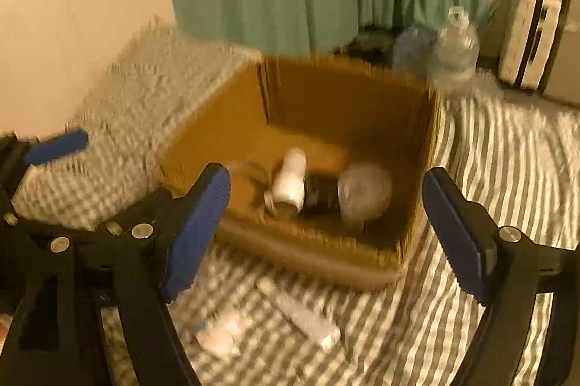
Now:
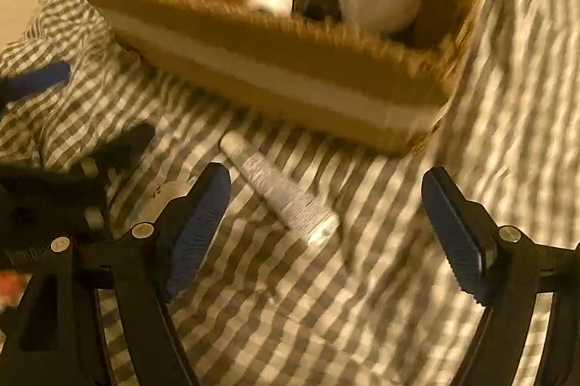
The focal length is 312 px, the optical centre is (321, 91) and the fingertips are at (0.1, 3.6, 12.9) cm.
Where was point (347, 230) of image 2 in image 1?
[347, 337]
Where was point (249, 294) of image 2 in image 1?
[283, 378]
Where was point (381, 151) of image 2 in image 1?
[366, 290]
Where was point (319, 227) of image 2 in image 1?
[329, 336]
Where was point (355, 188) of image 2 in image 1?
[351, 312]
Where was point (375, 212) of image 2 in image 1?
[364, 326]
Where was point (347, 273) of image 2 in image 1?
[349, 362]
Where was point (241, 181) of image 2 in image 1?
[272, 308]
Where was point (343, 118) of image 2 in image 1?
[343, 275]
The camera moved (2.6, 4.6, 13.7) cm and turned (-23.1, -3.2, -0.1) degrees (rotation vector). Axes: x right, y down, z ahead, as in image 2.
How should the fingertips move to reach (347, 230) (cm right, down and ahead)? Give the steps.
In image 1: (347, 337)
Lens distortion: too large to triangulate
Depth by eye ≈ 19.9 cm
Right of the camera ≈ 1.8 cm
Down from the camera ≈ 9.6 cm
Offset = (right, down, depth) - fingertips = (1.8, 9.6, 19.9) - (0.1, 3.6, 12.9) = (1.7, 6.0, 7.0) cm
If I closed now, would that point be between the fingertips? no
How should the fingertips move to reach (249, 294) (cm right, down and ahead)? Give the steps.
In image 1: (283, 378)
Lens distortion: too large to triangulate
Depth by eye ≈ 17.6 cm
Right of the camera ≈ -5.0 cm
Down from the camera ≈ 14.0 cm
Offset = (right, down, depth) - fingertips = (-5.0, 14.0, 17.6) - (0.1, 3.6, 12.9) = (-5.1, 10.4, 4.7) cm
If I closed now, would that point be between the fingertips? no
